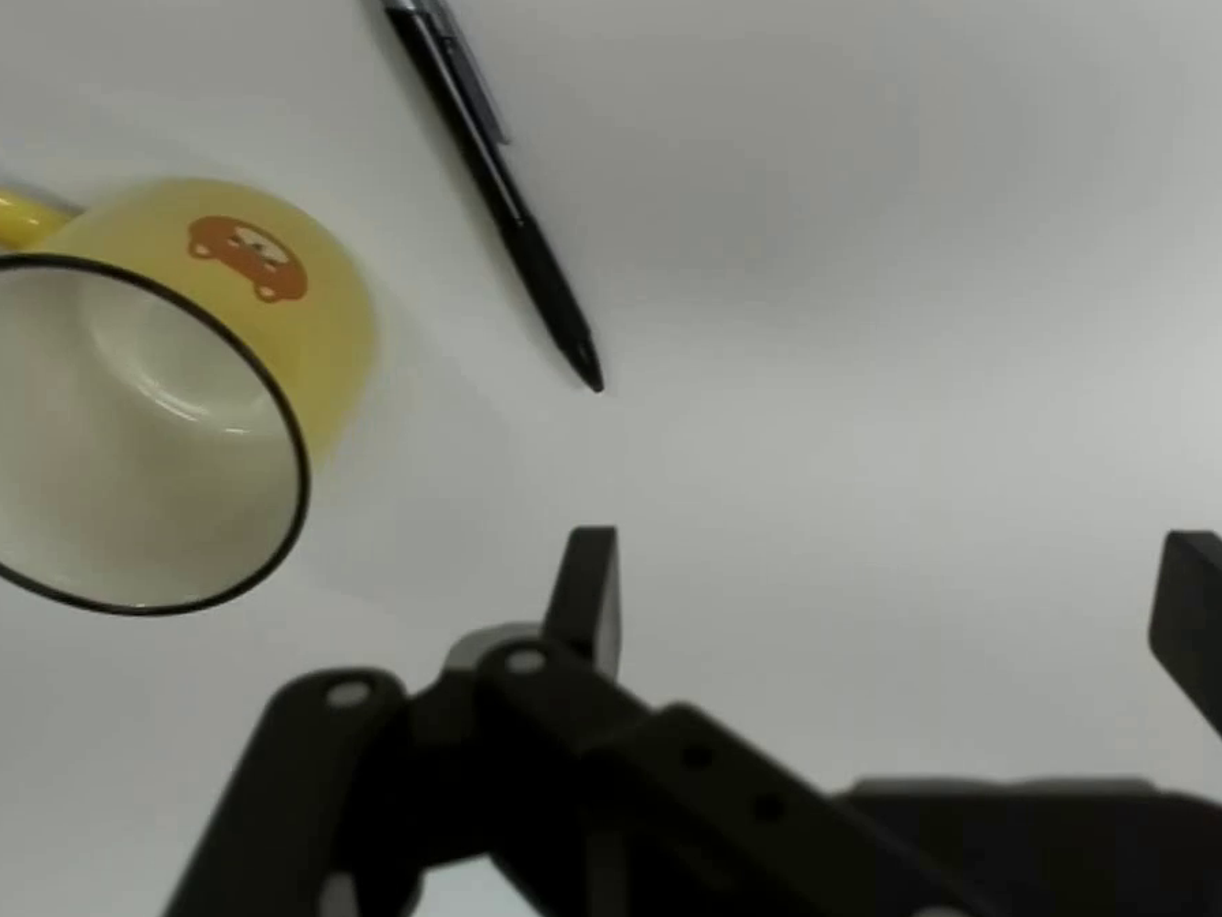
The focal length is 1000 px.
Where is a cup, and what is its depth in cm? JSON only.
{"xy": [122, 366], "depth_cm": 30.7}
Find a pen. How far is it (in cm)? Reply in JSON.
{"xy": [412, 2], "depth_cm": 26.3}
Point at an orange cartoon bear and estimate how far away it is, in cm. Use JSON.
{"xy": [237, 243], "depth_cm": 26.0}
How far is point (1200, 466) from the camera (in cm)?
34.8
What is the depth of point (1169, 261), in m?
0.309
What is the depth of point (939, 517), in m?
0.356
